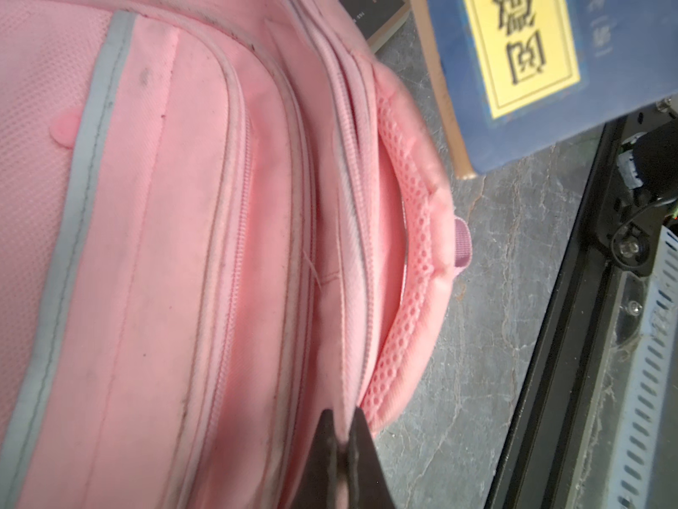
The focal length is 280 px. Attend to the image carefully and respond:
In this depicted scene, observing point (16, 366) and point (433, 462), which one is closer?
point (16, 366)

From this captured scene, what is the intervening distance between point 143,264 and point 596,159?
1.284ft

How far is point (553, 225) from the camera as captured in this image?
259 millimetres

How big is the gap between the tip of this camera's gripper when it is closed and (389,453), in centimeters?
12.4

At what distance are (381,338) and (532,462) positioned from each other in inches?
8.37

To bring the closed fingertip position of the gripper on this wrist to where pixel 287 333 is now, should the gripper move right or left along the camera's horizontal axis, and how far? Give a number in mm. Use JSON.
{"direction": "left", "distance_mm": 22}

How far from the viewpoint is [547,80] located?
0.297 feet

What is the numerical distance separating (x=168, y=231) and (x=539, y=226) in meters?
0.287

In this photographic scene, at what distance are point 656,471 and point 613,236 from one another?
185mm

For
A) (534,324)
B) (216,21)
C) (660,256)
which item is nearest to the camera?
(216,21)

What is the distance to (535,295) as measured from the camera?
240 millimetres

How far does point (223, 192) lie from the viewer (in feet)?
0.394

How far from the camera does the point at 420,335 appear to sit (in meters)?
0.095

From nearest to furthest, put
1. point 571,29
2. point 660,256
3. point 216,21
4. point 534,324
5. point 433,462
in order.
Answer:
point 571,29 → point 216,21 → point 433,462 → point 534,324 → point 660,256

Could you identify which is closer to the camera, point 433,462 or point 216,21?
point 216,21

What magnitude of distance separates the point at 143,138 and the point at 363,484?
0.137m

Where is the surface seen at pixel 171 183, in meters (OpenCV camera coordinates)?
(-0.068, -0.027, 0.117)

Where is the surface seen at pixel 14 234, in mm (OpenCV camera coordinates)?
(-112, -6, 100)

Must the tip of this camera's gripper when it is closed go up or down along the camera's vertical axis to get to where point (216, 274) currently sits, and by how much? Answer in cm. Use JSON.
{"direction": "up", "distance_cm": 4.5}

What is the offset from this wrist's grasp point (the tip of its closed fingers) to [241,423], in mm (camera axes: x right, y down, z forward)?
(-39, 10, 19)

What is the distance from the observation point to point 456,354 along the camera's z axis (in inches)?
8.40

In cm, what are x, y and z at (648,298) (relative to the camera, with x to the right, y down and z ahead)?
(29.2, 3.9, 26.2)

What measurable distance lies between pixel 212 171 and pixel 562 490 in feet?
1.021

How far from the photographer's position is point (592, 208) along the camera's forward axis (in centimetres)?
26.9

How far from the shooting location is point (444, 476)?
0.194 metres

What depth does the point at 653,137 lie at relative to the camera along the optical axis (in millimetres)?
259

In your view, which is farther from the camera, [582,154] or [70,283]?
[582,154]
